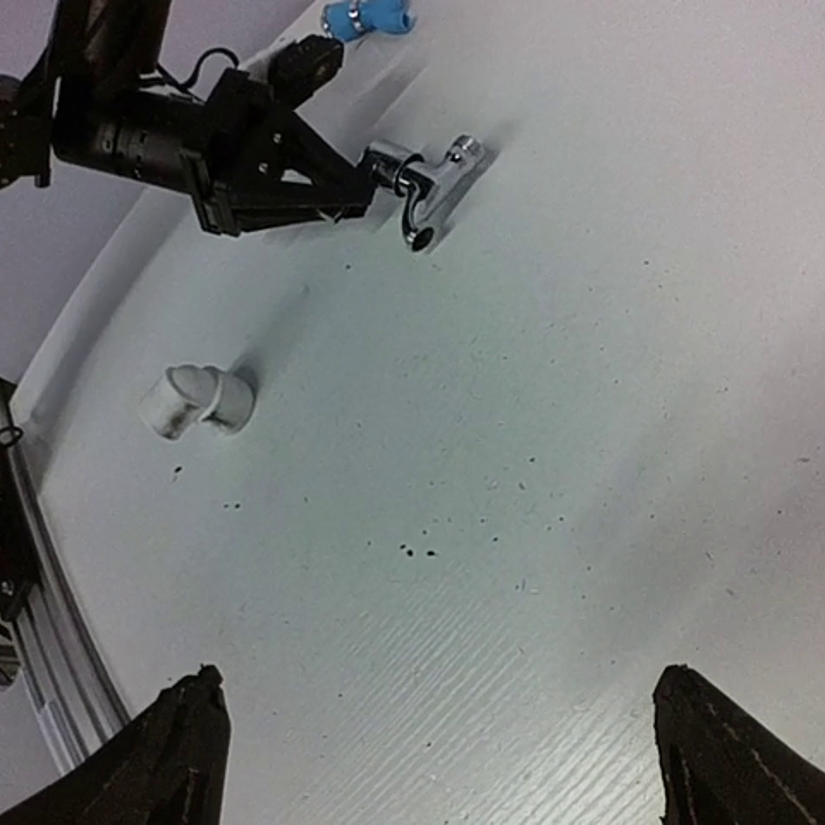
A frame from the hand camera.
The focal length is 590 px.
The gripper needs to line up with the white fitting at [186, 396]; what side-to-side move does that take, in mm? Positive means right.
-145
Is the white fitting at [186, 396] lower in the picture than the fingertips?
no
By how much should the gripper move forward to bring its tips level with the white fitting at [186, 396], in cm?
23.0
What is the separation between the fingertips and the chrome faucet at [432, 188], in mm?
296
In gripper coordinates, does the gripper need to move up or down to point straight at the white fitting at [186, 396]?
down
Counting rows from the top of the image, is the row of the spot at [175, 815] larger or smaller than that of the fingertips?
larger
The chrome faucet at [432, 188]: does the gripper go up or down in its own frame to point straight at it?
up
